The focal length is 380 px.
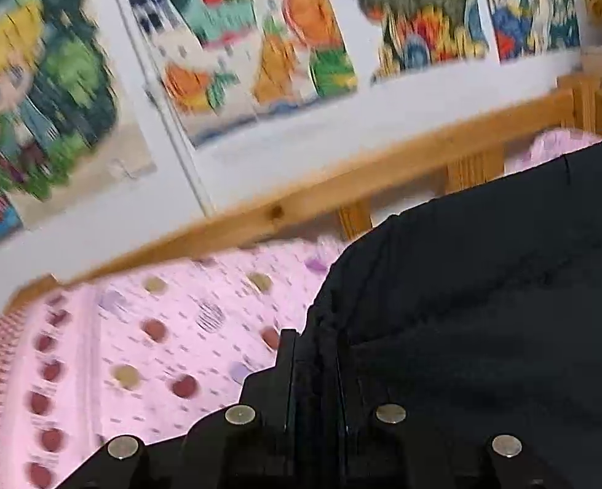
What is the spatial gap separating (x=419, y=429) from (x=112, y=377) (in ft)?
0.723

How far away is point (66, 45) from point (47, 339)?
418 mm

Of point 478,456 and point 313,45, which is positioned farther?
point 313,45

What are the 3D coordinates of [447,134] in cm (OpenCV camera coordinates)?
(21.8, -16.4, 52.2)

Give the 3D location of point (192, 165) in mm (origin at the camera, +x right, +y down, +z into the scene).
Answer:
(-160, -115, 535)

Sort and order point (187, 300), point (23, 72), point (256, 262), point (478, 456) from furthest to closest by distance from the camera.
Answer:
point (23, 72) > point (256, 262) > point (187, 300) > point (478, 456)

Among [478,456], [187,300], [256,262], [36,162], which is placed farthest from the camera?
[36,162]

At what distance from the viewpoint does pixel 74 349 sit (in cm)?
22.9

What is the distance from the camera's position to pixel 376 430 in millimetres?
72

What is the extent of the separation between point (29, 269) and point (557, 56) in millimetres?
1066

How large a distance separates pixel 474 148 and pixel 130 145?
0.518 metres

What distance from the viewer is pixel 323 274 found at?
324mm

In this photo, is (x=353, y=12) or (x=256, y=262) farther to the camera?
(x=353, y=12)

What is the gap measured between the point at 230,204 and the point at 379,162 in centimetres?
23.2

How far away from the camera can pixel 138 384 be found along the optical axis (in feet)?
0.740

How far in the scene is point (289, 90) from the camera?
0.513 m

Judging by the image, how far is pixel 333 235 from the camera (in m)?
0.575

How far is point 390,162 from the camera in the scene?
524 mm

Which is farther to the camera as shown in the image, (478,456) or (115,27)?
(115,27)

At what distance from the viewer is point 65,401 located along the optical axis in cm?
19.8

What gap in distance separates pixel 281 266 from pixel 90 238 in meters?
0.392

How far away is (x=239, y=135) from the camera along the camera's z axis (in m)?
0.530

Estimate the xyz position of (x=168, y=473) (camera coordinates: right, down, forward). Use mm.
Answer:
(-27, 46, 63)
